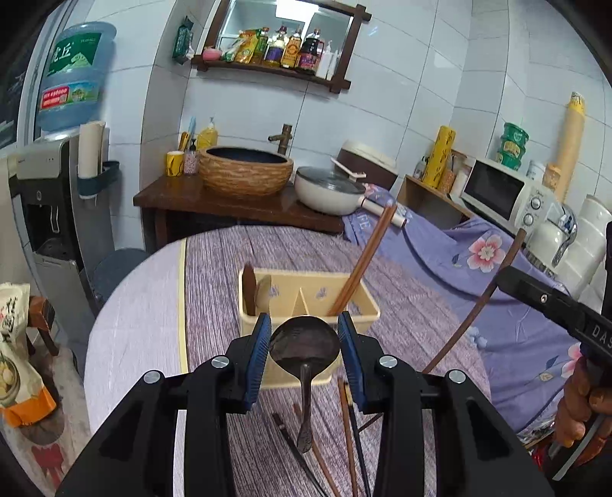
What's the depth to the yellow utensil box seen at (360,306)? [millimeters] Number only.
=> 268
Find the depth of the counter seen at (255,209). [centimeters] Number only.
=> 76.7
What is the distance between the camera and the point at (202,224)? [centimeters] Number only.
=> 103.5
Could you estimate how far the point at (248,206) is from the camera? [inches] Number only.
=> 30.6
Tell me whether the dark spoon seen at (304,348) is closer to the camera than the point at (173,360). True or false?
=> True
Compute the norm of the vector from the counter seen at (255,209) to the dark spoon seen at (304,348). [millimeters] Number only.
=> 706
